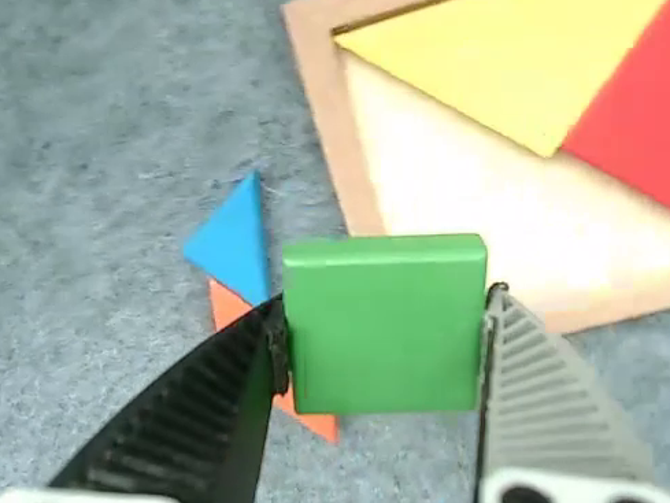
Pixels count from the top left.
[INFO] estimated 3D distance, the wooden tray at x=324, y=100 to the light blue triangle at x=233, y=241 (millimeters): 50
[INFO] pixel x=337, y=125 camera distance (millimeters): 168
[INFO] the light blue triangle at x=233, y=241 depth estimate (millimeters): 184
[INFO] camera proximity pixel x=159, y=476 vs pixel x=121, y=93: pixel x=159, y=476
[INFO] pixel x=255, y=102 camera depth (millimeters): 175
[INFO] range to the wooden tray at x=324, y=100 (millimeters): 166
[INFO] camera range to pixel x=195, y=304 (millimeters): 205
